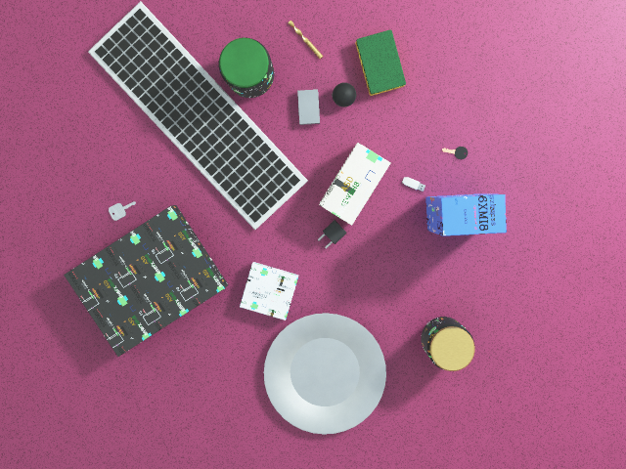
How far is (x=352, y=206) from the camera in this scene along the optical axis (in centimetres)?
141.7

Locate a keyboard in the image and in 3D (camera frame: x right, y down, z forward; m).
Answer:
(198, 115), at (-0.205, -0.212, 1.470)

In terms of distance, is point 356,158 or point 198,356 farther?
point 198,356

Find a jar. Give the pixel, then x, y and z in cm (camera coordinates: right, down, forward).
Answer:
(448,344), at (22.9, 18.6, 139.6)

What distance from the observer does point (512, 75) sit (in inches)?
58.24

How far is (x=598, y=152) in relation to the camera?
4.878 ft

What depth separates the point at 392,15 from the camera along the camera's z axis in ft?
4.834

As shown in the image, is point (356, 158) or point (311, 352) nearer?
point (356, 158)

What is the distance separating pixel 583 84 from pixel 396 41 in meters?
0.344

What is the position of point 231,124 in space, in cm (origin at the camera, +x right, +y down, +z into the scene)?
(-14.5, -19.6, 146.7)

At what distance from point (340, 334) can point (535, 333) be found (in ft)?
1.165

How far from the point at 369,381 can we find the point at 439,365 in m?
0.157

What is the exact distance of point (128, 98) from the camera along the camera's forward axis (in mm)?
1482

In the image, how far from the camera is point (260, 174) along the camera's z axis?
1.475 m

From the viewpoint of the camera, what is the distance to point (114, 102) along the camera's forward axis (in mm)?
1482

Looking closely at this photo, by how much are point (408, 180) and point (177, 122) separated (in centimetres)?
42.5

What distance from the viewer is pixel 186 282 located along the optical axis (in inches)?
56.66

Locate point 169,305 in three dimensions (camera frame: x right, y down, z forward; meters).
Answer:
(-0.250, 0.124, 1.441)
